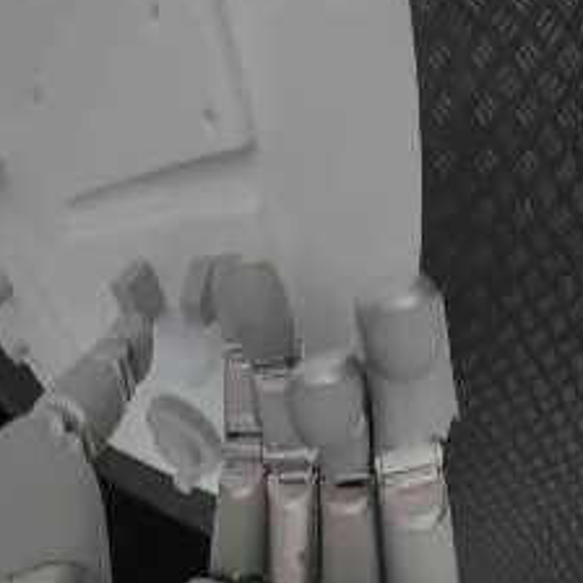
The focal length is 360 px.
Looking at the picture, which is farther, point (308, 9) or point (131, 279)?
point (131, 279)

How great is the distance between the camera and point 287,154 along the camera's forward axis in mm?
113

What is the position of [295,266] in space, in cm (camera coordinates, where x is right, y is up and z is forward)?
(0.1, 0.8, 13.3)

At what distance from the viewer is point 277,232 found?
0.424 ft

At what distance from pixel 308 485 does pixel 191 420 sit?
0.439 feet

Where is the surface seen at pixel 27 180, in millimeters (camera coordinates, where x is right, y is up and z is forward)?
(-139, 56, 154)

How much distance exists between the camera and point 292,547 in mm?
86

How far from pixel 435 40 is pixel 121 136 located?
0.348ft

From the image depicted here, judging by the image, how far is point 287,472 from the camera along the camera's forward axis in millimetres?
96

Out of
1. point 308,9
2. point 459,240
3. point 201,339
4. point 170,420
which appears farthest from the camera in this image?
point 170,420

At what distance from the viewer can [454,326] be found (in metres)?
0.13

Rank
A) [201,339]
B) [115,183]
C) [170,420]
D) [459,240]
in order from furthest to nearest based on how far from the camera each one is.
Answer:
[170,420] > [201,339] > [115,183] > [459,240]

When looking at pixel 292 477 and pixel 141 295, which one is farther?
pixel 141 295

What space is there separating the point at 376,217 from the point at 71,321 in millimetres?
207

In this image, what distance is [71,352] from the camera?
22.4cm

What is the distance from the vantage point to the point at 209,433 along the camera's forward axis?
0.684ft

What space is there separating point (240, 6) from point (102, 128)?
0.209 ft

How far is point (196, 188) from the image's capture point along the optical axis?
0.426 ft

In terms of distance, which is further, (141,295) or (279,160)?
(141,295)

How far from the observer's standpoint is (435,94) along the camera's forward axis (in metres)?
0.10

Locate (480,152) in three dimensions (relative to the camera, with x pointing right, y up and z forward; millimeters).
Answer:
(57, 35, 98)

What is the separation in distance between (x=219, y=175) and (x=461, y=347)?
0.340ft

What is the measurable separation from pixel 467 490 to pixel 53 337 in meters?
0.28
